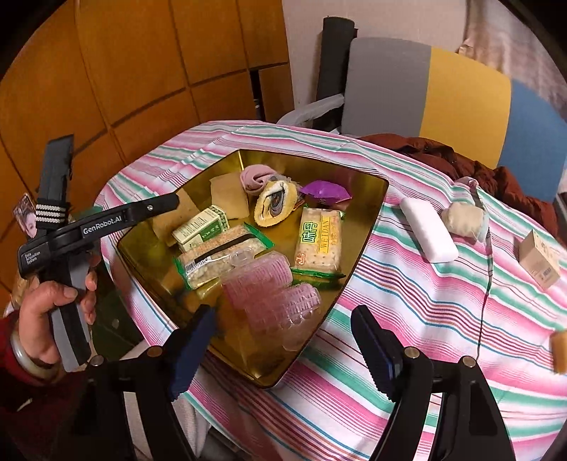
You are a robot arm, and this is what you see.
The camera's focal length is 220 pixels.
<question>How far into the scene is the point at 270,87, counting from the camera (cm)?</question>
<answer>101.9 cm</answer>
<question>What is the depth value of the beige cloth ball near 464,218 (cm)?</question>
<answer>22.0 cm</answer>
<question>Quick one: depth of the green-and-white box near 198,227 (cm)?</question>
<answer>25.6 cm</answer>
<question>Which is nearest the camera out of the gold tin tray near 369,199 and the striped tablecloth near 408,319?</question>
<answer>the striped tablecloth</answer>
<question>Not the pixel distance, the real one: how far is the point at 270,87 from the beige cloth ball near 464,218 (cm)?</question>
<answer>124.4 cm</answer>
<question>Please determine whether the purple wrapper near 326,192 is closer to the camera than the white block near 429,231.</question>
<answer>no</answer>
